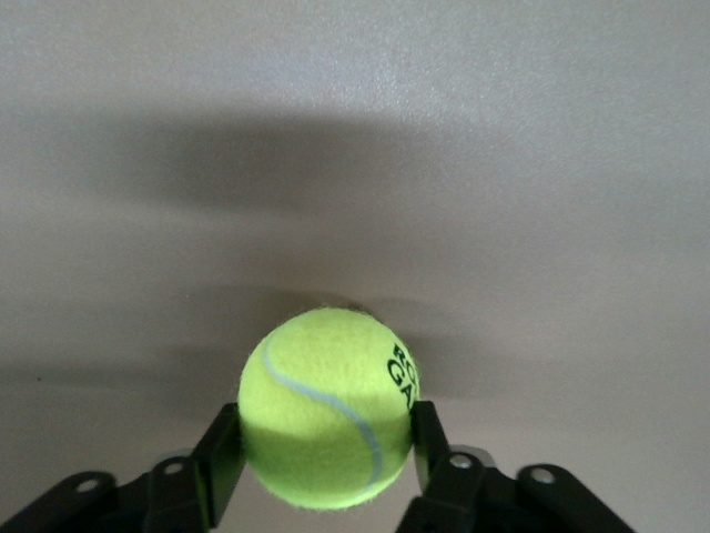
Prompt: Not the length, the width: how wide is the tennis ball?
A) 11.6 centimeters B) 5.7 centimeters C) 47.2 centimeters D) 23.4 centimeters
Response: B) 5.7 centimeters

Prompt: Find the distance between the tennis ball and the camera.
A) 13.1 centimeters B) 23.5 centimeters
Response: A) 13.1 centimeters

